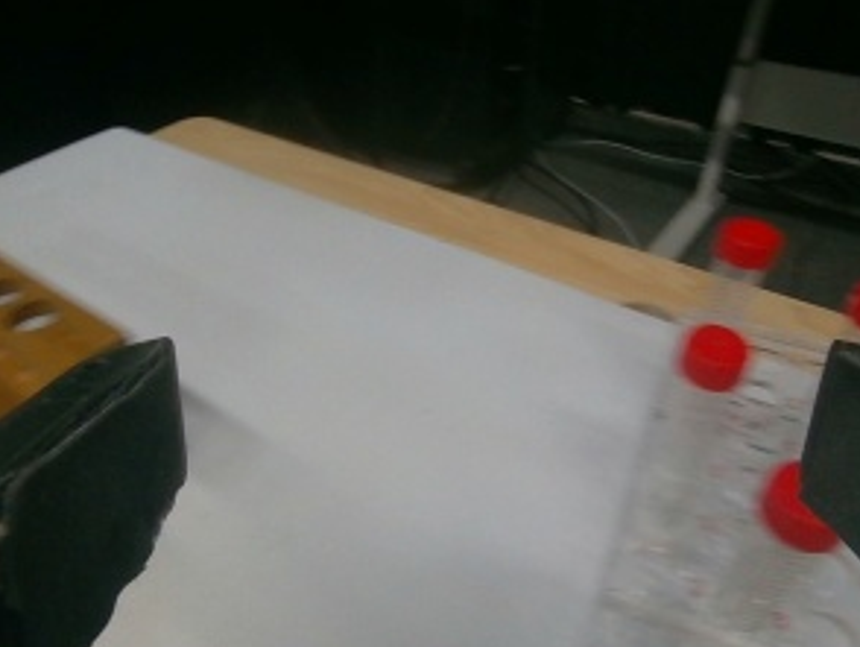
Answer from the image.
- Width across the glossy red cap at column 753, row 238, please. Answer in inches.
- About 0.9 inches, judging by the image.
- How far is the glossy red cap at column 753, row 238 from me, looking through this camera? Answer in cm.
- 24.2 centimetres, roughly.
